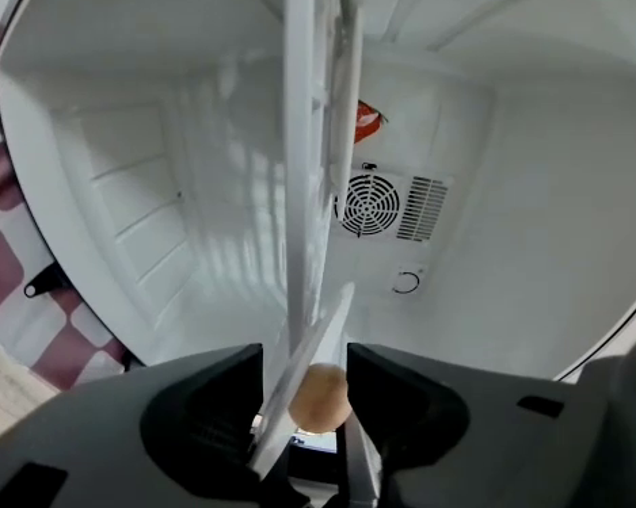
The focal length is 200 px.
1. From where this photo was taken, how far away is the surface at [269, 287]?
35.5 centimetres
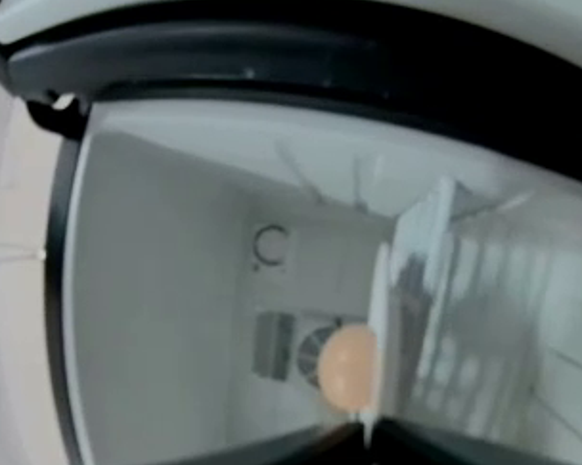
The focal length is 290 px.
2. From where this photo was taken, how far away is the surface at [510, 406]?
24.9 centimetres
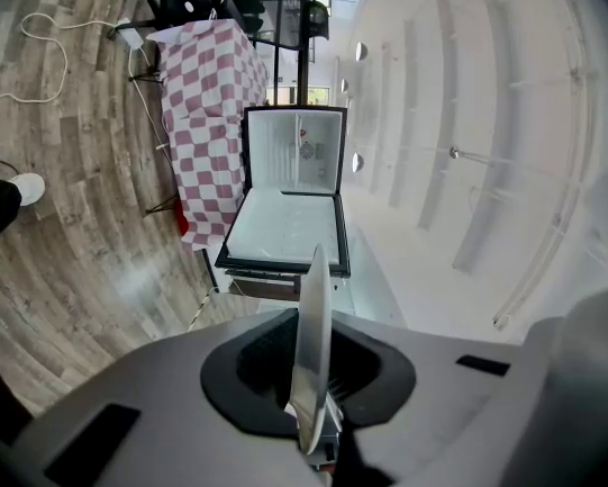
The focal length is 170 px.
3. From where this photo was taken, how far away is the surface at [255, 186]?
82.4 centimetres
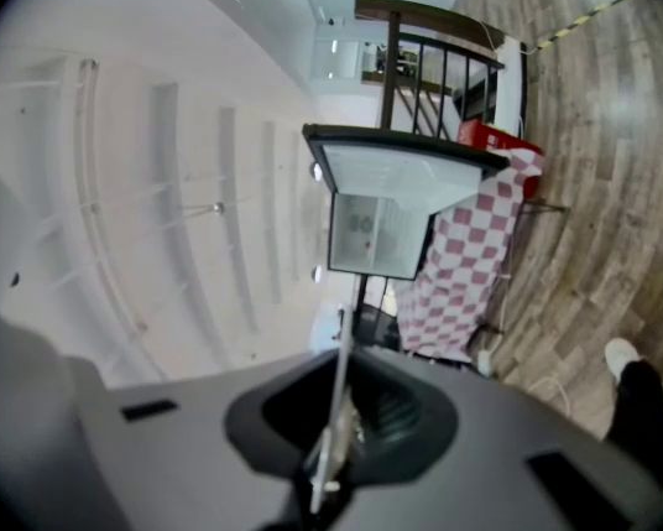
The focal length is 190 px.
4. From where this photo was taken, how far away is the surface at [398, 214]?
95.1 centimetres
